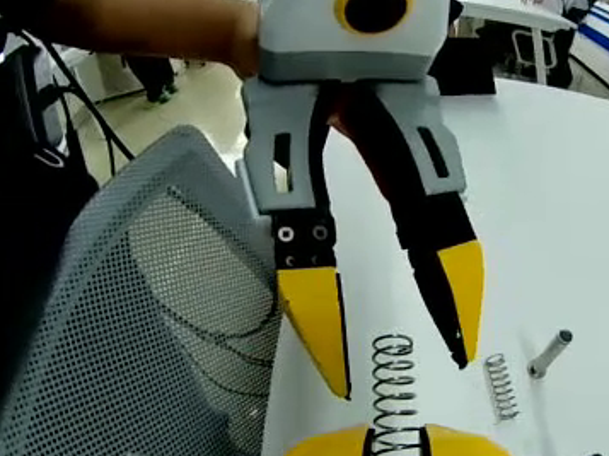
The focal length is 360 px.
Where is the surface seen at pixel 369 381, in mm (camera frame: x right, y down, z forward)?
(45, 115, 250)

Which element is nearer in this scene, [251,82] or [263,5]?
[263,5]

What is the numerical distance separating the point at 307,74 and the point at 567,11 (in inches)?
104.69

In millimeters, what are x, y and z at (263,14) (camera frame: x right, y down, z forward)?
(-20, -81, 120)

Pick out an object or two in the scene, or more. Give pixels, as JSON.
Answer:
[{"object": "grey mesh chair", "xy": [139, 385]}, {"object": "held spring", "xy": [394, 409]}]

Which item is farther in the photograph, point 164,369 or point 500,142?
point 500,142

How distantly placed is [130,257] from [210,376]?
0.114 metres

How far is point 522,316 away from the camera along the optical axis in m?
0.263

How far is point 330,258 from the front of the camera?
12.9 cm

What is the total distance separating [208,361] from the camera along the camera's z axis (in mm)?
276

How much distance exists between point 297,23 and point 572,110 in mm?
689

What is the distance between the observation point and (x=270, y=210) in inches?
5.23

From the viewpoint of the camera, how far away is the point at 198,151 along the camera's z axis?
283mm

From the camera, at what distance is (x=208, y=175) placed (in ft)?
0.956

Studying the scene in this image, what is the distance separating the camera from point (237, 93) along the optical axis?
2.779 metres

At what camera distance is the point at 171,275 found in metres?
0.266

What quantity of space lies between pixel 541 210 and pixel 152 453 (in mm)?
456

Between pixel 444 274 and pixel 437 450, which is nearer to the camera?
pixel 437 450
